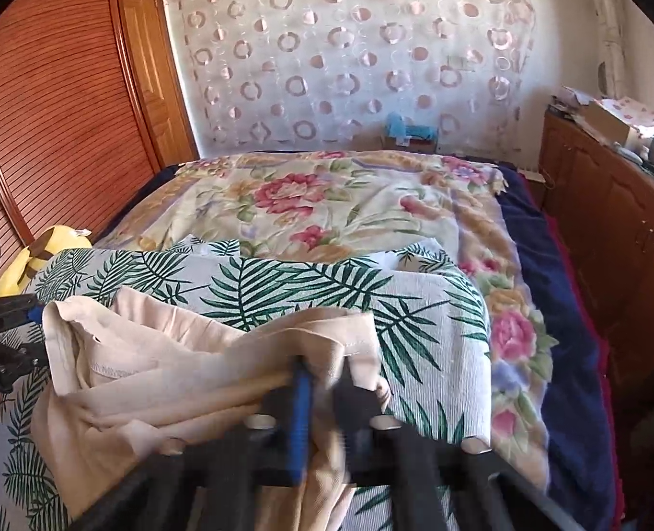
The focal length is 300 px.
By how much does the camera's distance to the spot at x=250, y=72 exceed its distance to the spot at x=122, y=117 in cm? Leave out the unit.
Answer: 71.7
the spot at x=122, y=263 further from lens than the spot at x=439, y=238
Answer: no
Which sits further from the lens, the spot at x=186, y=122 or the spot at x=519, y=288?
Answer: spot at x=186, y=122
Looking at this photo, what's the depth of the spot at x=278, y=40 in cm? Leave out the unit.
Answer: 145.2
